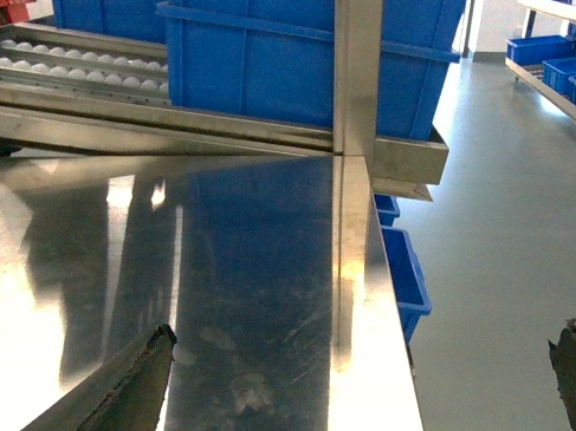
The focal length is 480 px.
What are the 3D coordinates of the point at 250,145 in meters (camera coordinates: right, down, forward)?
(-0.061, -0.113, 0.783)

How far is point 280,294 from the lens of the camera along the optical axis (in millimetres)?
449

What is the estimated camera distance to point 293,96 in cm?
80.9

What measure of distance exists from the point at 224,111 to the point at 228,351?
540 millimetres

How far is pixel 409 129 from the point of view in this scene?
0.810 metres

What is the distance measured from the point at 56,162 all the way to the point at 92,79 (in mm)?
311

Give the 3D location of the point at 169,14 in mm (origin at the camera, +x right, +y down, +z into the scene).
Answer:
(-182, -311, 756)

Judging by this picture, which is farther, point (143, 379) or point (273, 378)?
point (273, 378)

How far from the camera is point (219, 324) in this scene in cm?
41.5

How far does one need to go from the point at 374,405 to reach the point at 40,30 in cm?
124.0

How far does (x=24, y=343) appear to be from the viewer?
15.80 inches

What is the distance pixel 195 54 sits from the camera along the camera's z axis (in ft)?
2.609

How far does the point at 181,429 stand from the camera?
322mm

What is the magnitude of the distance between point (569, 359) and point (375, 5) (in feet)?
2.091

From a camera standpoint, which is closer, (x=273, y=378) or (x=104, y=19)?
(x=273, y=378)

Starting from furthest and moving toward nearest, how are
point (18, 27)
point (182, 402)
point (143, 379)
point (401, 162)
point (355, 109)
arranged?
point (18, 27) → point (401, 162) → point (355, 109) → point (182, 402) → point (143, 379)

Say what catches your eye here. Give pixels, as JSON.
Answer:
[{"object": "grey floor", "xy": [510, 211]}]

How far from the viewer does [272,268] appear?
0.488 metres
